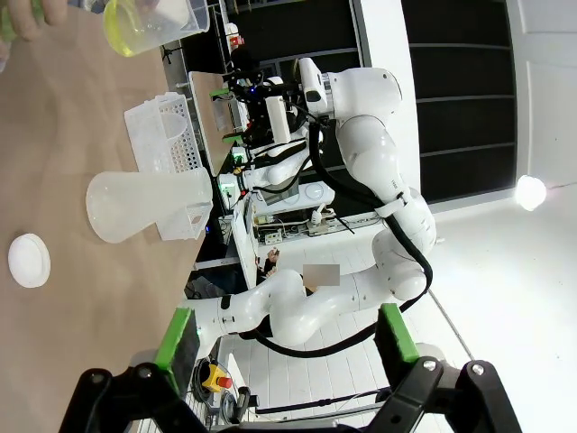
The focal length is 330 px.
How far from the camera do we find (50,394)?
22.9 centimetres

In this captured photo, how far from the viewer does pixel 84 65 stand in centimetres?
39.0

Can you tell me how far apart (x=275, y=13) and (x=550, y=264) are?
4.87 m

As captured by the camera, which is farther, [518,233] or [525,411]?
[518,233]

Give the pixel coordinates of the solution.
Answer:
[127,34]

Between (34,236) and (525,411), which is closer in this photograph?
(34,236)

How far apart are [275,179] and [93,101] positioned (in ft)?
5.18

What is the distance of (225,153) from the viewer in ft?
6.98

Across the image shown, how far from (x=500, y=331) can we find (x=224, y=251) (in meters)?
2.79

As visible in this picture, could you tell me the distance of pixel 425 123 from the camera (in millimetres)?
4406

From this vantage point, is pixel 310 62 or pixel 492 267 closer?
pixel 310 62

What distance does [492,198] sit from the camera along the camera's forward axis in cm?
487.0

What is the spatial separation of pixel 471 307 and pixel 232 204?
108.56 inches

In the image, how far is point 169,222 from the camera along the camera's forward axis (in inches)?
23.84

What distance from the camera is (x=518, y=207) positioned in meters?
4.53

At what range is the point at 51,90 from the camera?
0.31 meters

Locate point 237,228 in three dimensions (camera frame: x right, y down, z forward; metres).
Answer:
(-0.314, 0.043, 2.052)

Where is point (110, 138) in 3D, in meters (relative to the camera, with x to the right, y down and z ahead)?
(-0.289, -0.136, 0.469)
